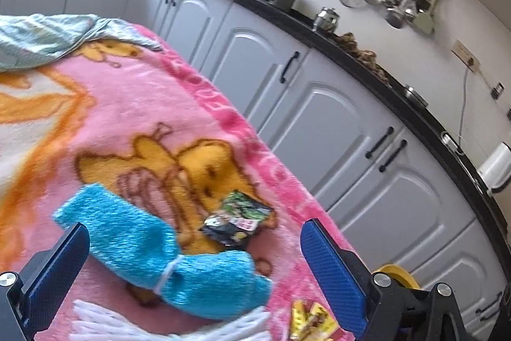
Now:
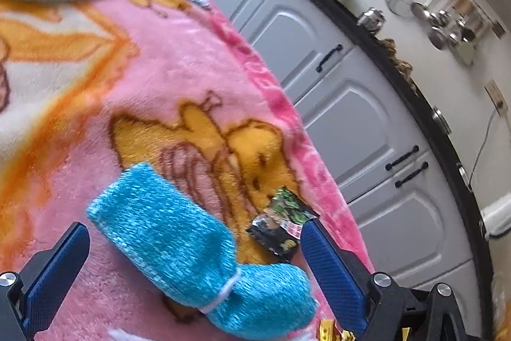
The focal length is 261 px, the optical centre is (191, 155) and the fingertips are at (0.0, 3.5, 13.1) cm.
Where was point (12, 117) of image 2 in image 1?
[1, 166]
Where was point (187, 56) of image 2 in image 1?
[139, 98]
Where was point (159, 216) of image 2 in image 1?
[106, 217]
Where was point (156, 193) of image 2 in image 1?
[104, 202]
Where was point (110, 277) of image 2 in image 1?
[83, 272]
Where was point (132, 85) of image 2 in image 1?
[91, 129]
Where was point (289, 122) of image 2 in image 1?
[239, 134]
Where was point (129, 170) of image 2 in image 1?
[83, 188]
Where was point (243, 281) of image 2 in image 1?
[183, 262]
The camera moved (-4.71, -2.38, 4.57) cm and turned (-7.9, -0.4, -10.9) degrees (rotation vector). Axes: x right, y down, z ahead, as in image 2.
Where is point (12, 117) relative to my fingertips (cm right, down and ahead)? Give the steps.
Match in image 1: (1, 166)
Lens distortion: noticeable, but triangulation still works here
Corrected for the turn = (1, 166) rotated by (7.9, 0.4, 10.9) degrees = (6, 94)
Disparity in y = 94 − 117 = -23 px
Pixels from centre = 94 − 155 = -61 px
Depth = (focal length × move down − pixels from centre × move ahead) / disparity = (261 × (-2.38) − (-61) × 4.57) / (-23) = (-621.18 − (-278.77)) / (-23) = -342.41 / (-23) = 14.9 cm
Right of the camera ≈ -12.6 cm
Down from the camera ≈ -2.6 cm
Offset = (right, down, depth) − fingertips = (-12.6, -2.6, 14.9) − (0.0, 3.5, 13.1) = (-12.6, -6.1, 1.8) cm
Would closing now pinch that exact spot? no
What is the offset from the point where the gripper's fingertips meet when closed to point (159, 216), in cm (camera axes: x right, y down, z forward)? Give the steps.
Match in image 1: (106, 217)
Lens distortion: too large to triangulate
Depth by eye ≈ 13.2 cm
Right of the camera = (x − centre x) × depth / focal length = (159 − 191) × 13.2 / 261 = -1.6 cm
Down from the camera = (y − centre y) × depth / focal length = (216 − 155) × 13.2 / 261 = 3.1 cm
Offset = (right, down, depth) − fingertips = (-1.6, 3.1, 13.2) − (0.0, 3.5, 13.1) = (-1.6, -0.4, 0.1) cm
Would closing now pinch that exact spot? yes
